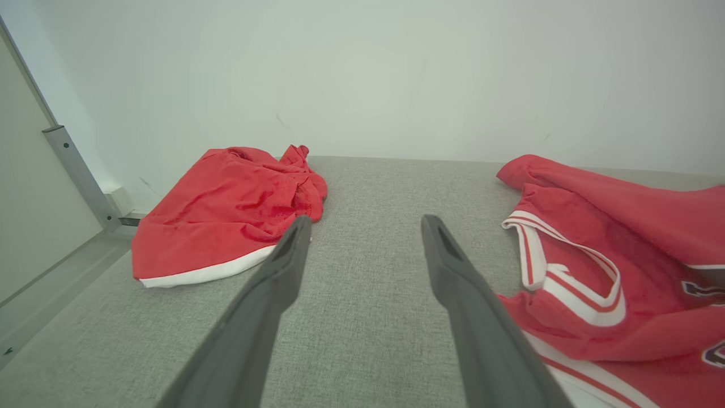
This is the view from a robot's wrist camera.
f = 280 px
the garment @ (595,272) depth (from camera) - 222 mm
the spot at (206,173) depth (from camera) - 316 mm
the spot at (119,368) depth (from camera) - 190 mm
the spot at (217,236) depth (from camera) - 257 mm
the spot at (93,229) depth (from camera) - 742 mm
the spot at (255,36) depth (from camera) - 548 mm
